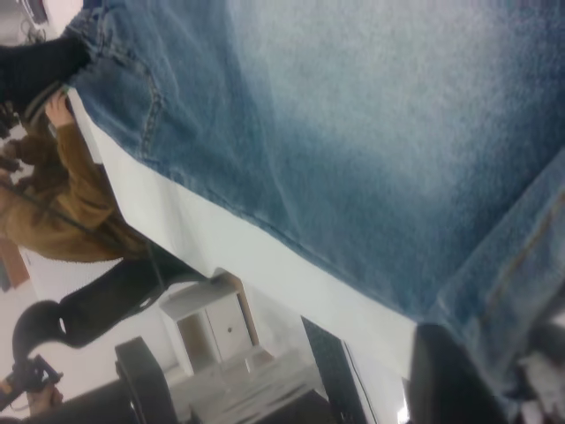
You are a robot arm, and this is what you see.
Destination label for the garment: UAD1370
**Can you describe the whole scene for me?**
A faded blue denim item lies across a white table, with dark, blurry gripper parts near the bottom right corner. Beyond the table there is a person in a brown top, along with dark chairs and a white cabinet. The view is tilted and somewhat blurry.

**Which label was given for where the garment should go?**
The garment should go to the place labeled UAD1370.

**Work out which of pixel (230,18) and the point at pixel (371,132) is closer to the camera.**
The point at pixel (371,132)

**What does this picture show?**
A blue denim garment is spread out on a white tabletop, seen close up at a tilted angle.

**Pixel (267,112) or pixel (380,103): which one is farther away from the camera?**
Pixel (267,112)

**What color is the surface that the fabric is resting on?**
White

